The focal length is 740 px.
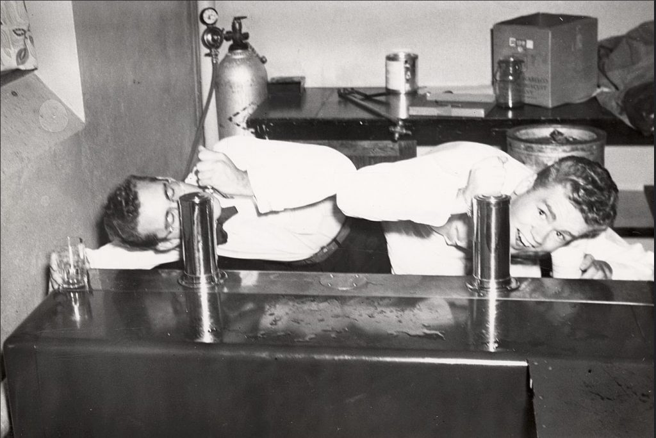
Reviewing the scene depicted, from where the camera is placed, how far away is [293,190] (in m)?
1.77

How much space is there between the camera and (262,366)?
45.1 inches

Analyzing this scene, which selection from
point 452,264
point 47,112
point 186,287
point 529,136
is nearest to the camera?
point 186,287

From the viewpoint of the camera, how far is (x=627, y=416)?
105 cm

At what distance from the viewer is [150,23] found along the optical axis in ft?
9.73

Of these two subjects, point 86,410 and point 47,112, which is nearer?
point 86,410

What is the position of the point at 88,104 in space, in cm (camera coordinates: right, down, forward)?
(-77, -37, 238)

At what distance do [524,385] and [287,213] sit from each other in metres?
1.06

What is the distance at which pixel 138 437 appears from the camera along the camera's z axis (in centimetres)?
119

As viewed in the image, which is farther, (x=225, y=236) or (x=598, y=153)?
(x=598, y=153)

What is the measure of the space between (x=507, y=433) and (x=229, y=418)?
0.42 metres

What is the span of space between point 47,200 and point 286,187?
2.49 feet

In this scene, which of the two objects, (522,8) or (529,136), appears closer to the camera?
(529,136)

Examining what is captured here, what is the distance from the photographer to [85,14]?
7.73 ft

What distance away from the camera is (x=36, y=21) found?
7.20ft

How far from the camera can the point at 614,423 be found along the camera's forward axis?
1045 mm

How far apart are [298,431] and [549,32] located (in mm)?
2226

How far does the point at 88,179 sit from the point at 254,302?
126cm

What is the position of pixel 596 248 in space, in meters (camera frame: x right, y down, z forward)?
(0.66, 0.07, 1.83)

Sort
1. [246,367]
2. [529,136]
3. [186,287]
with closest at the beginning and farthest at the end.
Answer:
[246,367]
[186,287]
[529,136]

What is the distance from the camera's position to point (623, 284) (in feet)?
4.44

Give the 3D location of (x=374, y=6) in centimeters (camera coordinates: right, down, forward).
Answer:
(22, -101, 354)

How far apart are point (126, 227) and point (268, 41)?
6.87 ft
